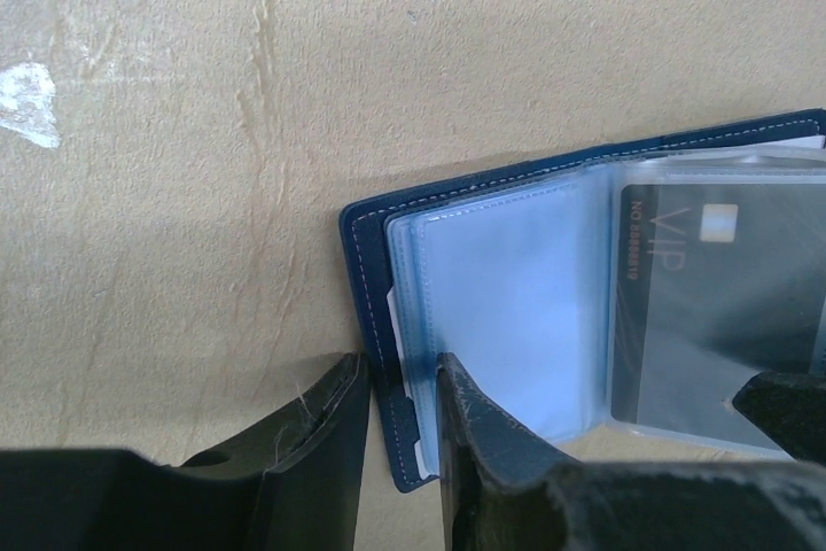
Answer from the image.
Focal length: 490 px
How far in front of the tool tip does the card holder at column 800, row 126 sit along the approach axis, ignoring sideways offset? Report lengths in inches. A rough figure will do. Digits only. 3
In the photo, does the card holder at column 800, row 126 appear to the left of the hand? Reply YES or NO. NO.
How far am I from the thin credit card at column 725, row 253, measured at the fingertips? Report lengths in inches. A rough figure will do. Digits only. 4
